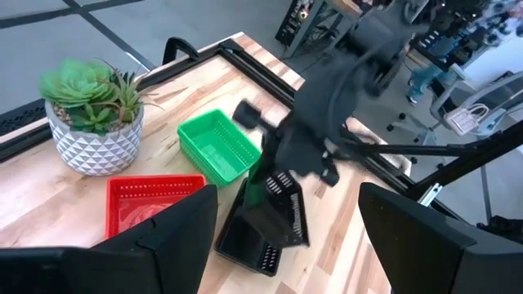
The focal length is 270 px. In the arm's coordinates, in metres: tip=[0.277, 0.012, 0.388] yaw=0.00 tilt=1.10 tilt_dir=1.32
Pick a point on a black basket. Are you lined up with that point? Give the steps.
Black basket: pixel (242, 246)
Where the gripper would land if lowered straight down: below the picture
Offset right in the picture ≈ 0.123 m
Offset up in the picture ≈ 0.121 m
Picture right, in the arm's axes = (cos(yaw), sin(yaw)) = (cos(0.00), sin(0.00)) = (1.000, 0.000)
Picture up, in the arm's axes = (-sin(yaw), cos(yaw)) = (0.000, 1.000)
Move = offset right · picture right + offset up · picture up = 0.123 · (1.000, 0.000) + 0.121 · (0.000, 1.000) = (0.123, 0.121) m
Target = tip + move = (0.277, 0.012) + (0.123, 0.121) = (0.400, 0.133) m
Length of the move = √(0.123² + 0.121²) = 0.173 m
Lined up (within 0.02 m)? 0.173 ≥ 0.02, so no
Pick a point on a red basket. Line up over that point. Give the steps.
Red basket: pixel (142, 194)
Where the gripper would land if lowered straight down: below the picture
Offset right in the picture ≈ -0.068 m
Offset up in the picture ≈ 0.179 m
Picture right, in the arm's axes = (cos(yaw), sin(yaw)) = (cos(0.00), sin(0.00)) = (1.000, 0.000)
Picture up, in the arm's axes = (-sin(yaw), cos(yaw)) = (0.000, 1.000)
Move = offset right · picture right + offset up · picture up = -0.068 · (1.000, 0.000) + 0.179 · (0.000, 1.000) = (-0.068, 0.179) m
Target = tip + move = (0.277, 0.012) + (-0.068, 0.179) = (0.209, 0.191) m
Length of the move = √((-0.068)² + 0.179²) = 0.191 m
Already lined up (within 0.02 m)? 0.191 ≥ 0.02, so no
